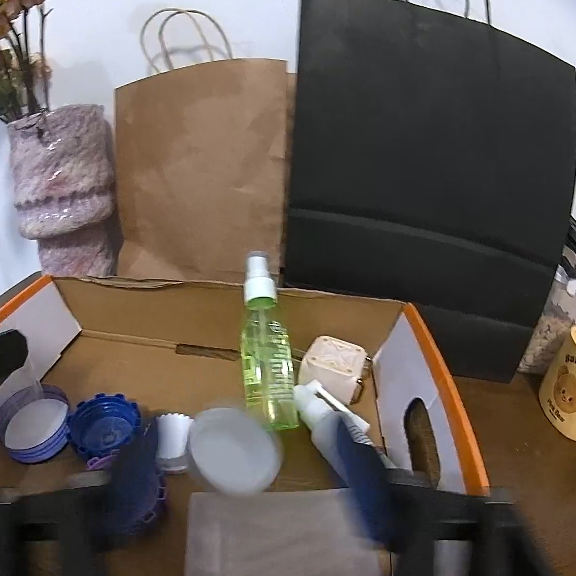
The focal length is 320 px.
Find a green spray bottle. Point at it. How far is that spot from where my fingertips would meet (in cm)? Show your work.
Where the fingertips would meet: at (251, 418), depth ~ 12.9 cm
Green spray bottle: at (266, 363), depth ~ 19.8 cm
Forward = object depth - fingertip depth = 19.8 - 12.9 = 6.9 cm
Right of the fingertips ~ 1.0 cm
Down from the fingertips ~ -1.6 cm
Total distance = sqrt(forward**2 + right**2 + down**2) = sqrt(6.9**2 + 1.0**2 + (-1.6)**2) = 7.2 cm
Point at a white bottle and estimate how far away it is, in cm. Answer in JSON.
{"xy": [321, 407], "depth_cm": 19.9}
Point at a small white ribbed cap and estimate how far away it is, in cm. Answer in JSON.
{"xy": [170, 438], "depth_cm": 18.3}
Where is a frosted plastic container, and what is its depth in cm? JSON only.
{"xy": [279, 556], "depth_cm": 11.0}
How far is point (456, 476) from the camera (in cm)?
11.4
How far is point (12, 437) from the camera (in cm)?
18.3
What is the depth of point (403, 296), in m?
0.24
